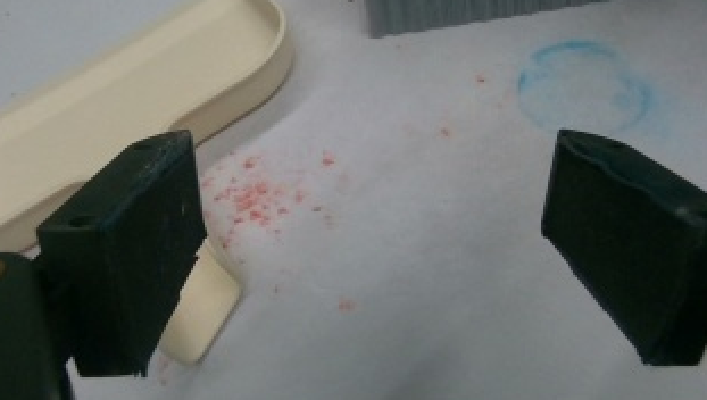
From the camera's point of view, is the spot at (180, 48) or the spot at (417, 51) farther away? The spot at (180, 48)
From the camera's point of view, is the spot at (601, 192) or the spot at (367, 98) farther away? The spot at (367, 98)
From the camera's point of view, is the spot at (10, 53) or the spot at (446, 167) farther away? The spot at (10, 53)
